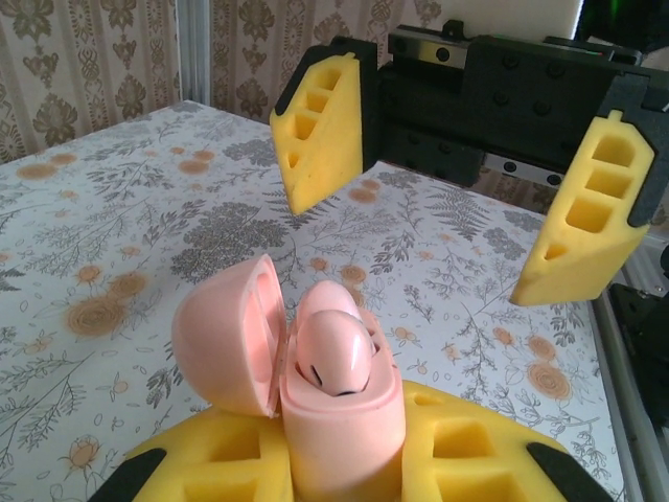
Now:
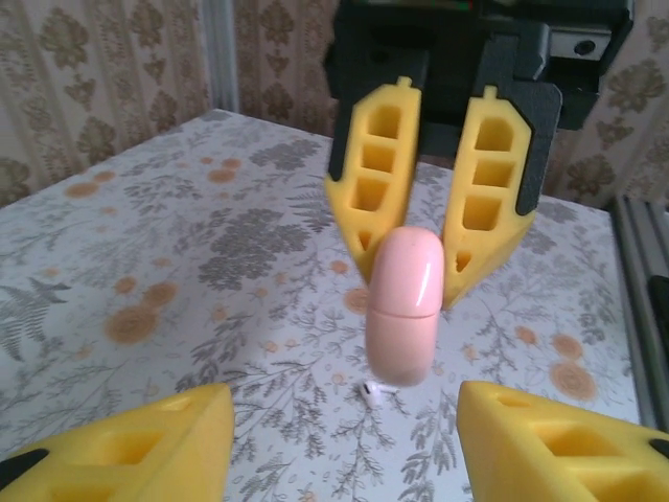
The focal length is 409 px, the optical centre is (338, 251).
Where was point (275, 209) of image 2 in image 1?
[251, 204]
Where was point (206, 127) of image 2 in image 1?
[176, 117]
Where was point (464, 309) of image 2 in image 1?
[444, 309]
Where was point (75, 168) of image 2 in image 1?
[30, 148]
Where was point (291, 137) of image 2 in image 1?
[265, 134]
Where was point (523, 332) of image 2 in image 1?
[500, 333]
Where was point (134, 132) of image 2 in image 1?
[98, 115]
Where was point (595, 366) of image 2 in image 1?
[568, 367]
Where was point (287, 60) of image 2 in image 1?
[265, 56]
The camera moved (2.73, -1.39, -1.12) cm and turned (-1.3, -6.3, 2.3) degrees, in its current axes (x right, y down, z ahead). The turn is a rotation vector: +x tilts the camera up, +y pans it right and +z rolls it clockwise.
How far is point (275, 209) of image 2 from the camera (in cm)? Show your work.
Same point in image 1: (251, 204)
Lens distortion: small
Without the rotation = (251, 204) rotated by (1.3, 6.3, -2.3) degrees = (295, 198)
Parallax in x = 295 - 275 = 20 px
Pixels from centre = 295 - 338 = -43 px
Depth = (focal length * move right - pixels from centre * move ahead) / parallax = (409 * 2.73 - (-43) * (-1.12)) / 20 = (1116.57 - 48.16) / 20 = 1068.41 / 20 = 53.4 cm
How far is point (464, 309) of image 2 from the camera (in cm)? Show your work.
Same point in image 1: (444, 309)
Lens distortion: small
Without the rotation = (444, 309) rotated by (1.3, 6.3, -2.3) degrees = (495, 296)
Parallax in x = 495 - 464 = 31 px
Pixels from centre = 495 - 338 = 157 px
Depth = (focal length * move right - pixels from centre * move ahead) / parallax = (409 * 2.73 - 157 * (-1.12)) / 31 = (1116.57 - (-175.84)) / 31 = 1292.41 / 31 = 41.7 cm
